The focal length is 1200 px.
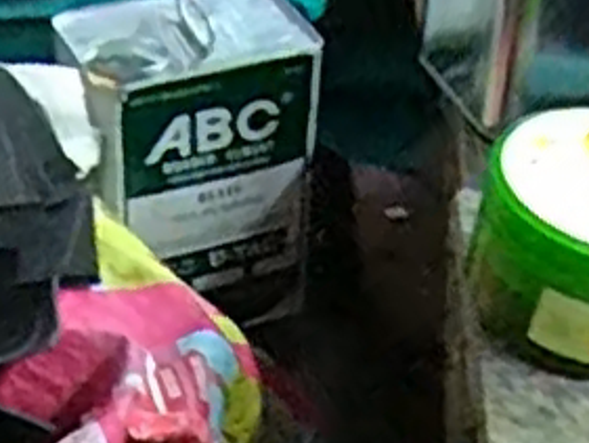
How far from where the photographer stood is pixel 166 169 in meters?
0.754

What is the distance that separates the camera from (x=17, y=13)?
102.2cm

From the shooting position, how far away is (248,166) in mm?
785

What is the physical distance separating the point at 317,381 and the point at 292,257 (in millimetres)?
396

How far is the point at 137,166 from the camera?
743 millimetres

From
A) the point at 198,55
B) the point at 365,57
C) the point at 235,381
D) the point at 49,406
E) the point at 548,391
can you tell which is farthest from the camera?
the point at 365,57

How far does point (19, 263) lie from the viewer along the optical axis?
1.870 ft

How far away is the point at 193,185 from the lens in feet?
2.531

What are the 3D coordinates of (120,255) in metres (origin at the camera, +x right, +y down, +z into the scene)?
(-0.093, 0.018, 0.641)

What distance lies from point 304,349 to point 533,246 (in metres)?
0.775

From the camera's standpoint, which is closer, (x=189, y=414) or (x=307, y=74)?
(x=189, y=414)

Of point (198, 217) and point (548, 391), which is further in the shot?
point (198, 217)

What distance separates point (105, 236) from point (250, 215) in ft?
0.596

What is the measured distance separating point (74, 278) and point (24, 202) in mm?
52

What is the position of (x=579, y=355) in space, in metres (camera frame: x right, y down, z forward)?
(0.106, 0.050, 0.448)

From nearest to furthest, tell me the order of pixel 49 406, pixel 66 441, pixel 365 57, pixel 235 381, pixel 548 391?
1. pixel 548 391
2. pixel 66 441
3. pixel 49 406
4. pixel 235 381
5. pixel 365 57

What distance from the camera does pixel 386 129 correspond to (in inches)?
43.22

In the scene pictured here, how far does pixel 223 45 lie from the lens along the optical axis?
2.505 ft

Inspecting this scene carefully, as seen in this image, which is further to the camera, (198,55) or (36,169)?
(198,55)

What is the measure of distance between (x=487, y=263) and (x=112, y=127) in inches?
12.97

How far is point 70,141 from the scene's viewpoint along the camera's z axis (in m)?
0.669

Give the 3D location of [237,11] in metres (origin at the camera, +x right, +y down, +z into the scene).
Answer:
(-0.037, -0.137, 0.788)

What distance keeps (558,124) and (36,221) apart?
256mm
